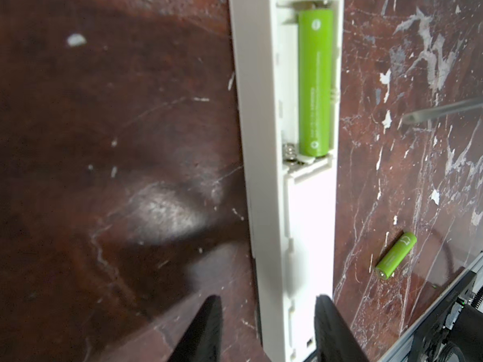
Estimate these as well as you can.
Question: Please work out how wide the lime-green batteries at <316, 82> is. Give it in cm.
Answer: That'd be about 1.1 cm.

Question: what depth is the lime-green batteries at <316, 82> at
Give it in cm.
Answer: Close to 8.9 cm.

